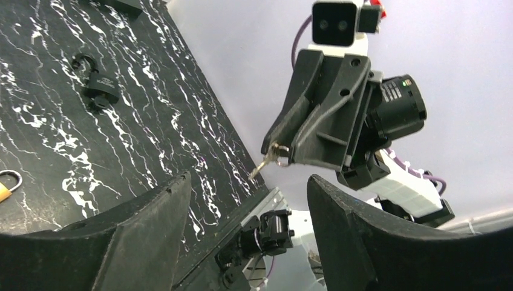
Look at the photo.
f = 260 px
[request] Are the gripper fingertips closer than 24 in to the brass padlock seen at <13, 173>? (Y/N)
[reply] Y
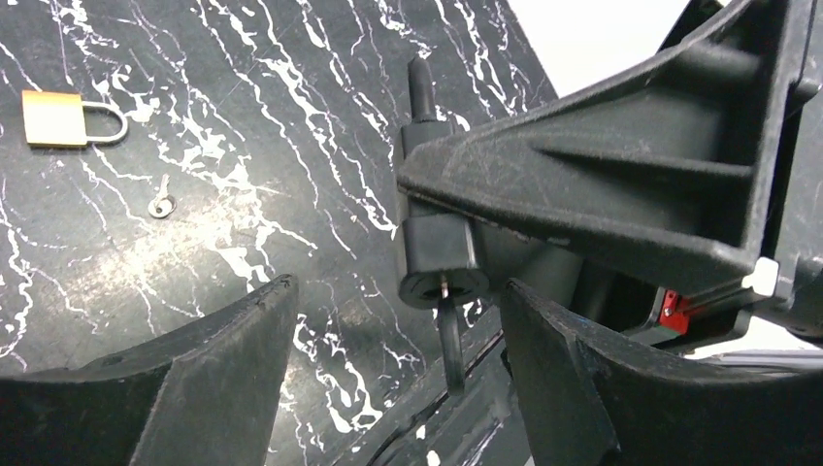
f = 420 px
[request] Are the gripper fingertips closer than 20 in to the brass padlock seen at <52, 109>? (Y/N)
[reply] Y
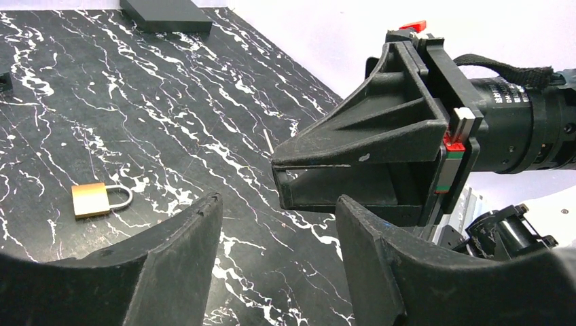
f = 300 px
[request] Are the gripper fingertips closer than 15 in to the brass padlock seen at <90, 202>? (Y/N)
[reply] Y
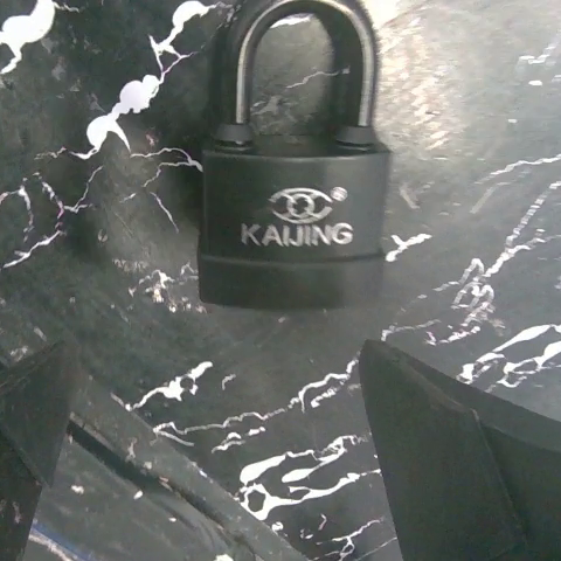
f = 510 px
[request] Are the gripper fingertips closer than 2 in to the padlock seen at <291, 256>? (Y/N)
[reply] Y
